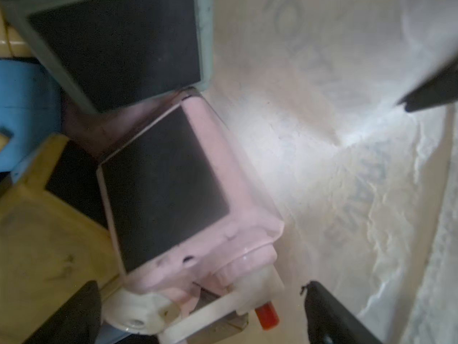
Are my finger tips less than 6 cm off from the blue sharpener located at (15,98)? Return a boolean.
false
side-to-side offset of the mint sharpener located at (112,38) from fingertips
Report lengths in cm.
left 3.0 cm
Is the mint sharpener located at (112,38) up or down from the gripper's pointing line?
up
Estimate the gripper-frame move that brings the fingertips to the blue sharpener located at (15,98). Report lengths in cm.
left 8.7 cm / up 6.0 cm / forward 4.7 cm
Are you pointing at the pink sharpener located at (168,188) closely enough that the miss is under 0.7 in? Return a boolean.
false
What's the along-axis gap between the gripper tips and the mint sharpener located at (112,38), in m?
around 0.022 m
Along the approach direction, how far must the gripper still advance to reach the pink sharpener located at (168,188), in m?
around 0.010 m
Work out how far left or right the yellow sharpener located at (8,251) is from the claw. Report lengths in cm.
left 6.9 cm
